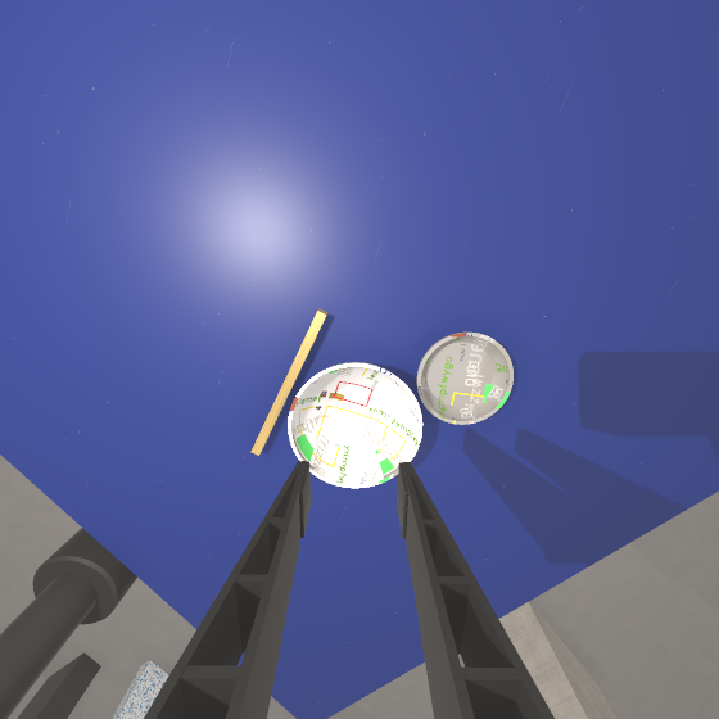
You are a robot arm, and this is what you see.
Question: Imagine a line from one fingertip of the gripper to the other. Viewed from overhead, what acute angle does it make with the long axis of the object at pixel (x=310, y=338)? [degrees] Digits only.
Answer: 64

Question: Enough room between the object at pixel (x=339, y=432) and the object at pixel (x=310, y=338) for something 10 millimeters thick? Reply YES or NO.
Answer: YES

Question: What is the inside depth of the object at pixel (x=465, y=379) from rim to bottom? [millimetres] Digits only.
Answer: 17

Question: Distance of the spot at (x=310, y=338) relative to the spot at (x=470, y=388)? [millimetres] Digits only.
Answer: 161

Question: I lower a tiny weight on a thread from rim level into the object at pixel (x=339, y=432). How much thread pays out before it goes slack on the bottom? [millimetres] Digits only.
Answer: 47

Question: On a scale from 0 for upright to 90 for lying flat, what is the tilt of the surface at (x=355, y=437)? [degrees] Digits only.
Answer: 49

